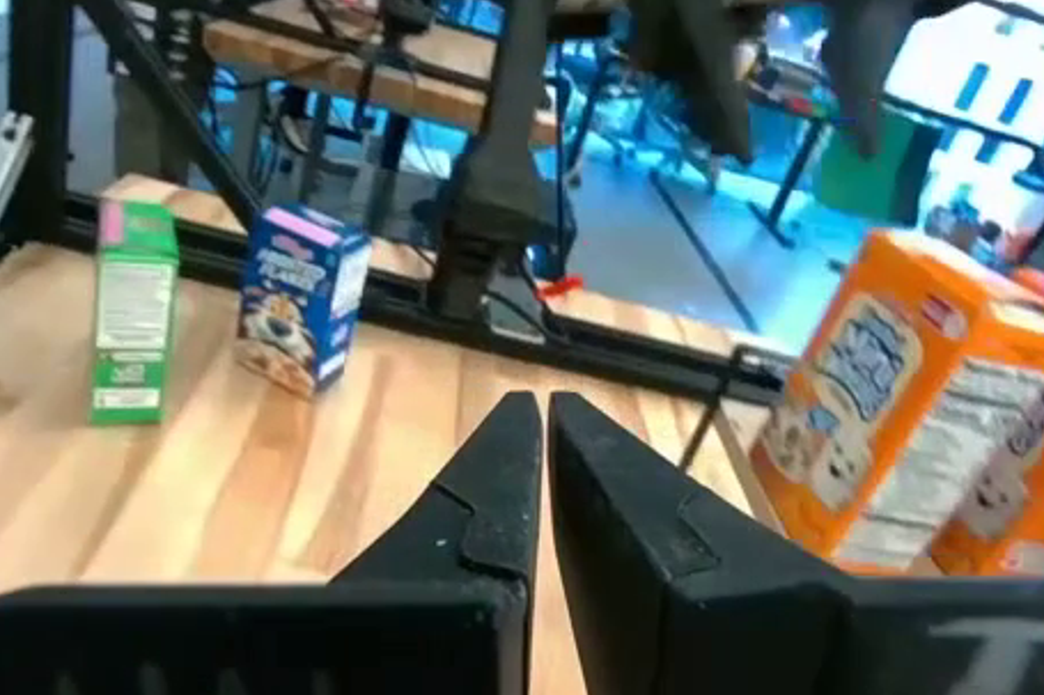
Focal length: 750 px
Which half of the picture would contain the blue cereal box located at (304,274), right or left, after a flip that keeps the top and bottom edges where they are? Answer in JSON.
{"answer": "right"}
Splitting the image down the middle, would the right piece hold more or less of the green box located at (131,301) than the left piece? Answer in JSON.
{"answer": "less"}
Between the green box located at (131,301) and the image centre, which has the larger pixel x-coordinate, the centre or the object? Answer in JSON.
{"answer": "the centre"}
